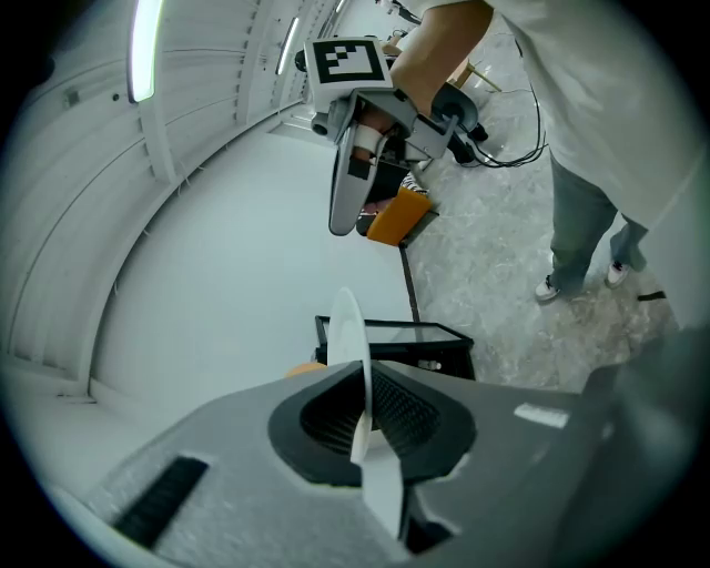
> between the point at 368,142 and the point at 362,272 which is further from camera
The point at 362,272 is the farther one.
> between the point at 279,267 and the point at 468,308 which is further from camera
The point at 279,267 is the farther one.
> between the point at 230,211 and the point at 240,315 which is further from camera
The point at 230,211 is the farther one.
> Could you estimate how far the point at 428,232 is from the camera?
1.60 meters.
> How far is it from the point at 368,142 over to the point at 428,232?
~1.70 meters
